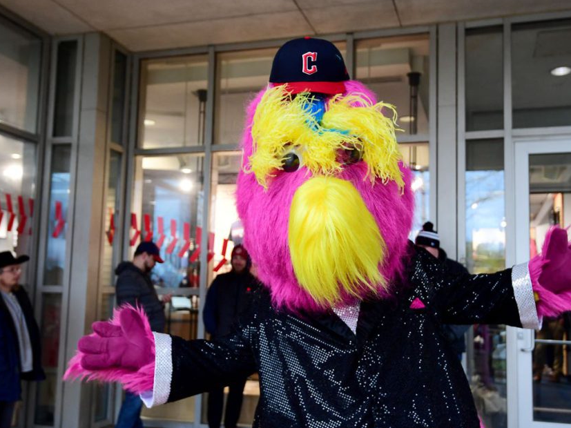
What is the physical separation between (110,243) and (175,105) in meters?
1.47

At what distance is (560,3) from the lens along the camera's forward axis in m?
4.82

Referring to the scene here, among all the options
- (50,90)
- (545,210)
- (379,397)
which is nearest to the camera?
(379,397)

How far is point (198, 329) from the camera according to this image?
568cm

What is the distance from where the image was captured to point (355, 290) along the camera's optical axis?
1609 millimetres

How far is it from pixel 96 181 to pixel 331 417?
4458mm

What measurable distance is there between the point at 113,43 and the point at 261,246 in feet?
15.5

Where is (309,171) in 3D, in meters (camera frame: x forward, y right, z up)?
(1.68, 0.07, 0.12)

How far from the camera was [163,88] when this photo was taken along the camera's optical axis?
242 inches

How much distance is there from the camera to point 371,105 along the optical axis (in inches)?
71.1

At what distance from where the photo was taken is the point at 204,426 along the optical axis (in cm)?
561

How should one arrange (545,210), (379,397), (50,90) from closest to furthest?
1. (379,397)
2. (545,210)
3. (50,90)

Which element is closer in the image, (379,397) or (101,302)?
(379,397)

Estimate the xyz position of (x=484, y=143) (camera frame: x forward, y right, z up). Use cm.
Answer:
(508, 165, 59)

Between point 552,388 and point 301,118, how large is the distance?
3.98 metres

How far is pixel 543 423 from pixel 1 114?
502 centimetres

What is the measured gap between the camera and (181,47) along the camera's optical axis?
602cm

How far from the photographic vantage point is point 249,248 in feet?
5.93

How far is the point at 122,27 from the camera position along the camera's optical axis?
5.53m

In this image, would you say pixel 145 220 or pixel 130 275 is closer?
pixel 130 275

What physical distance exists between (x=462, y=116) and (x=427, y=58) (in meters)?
0.62

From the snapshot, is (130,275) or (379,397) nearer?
(379,397)

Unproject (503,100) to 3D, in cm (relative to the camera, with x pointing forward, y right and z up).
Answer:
(506, 180, 94)
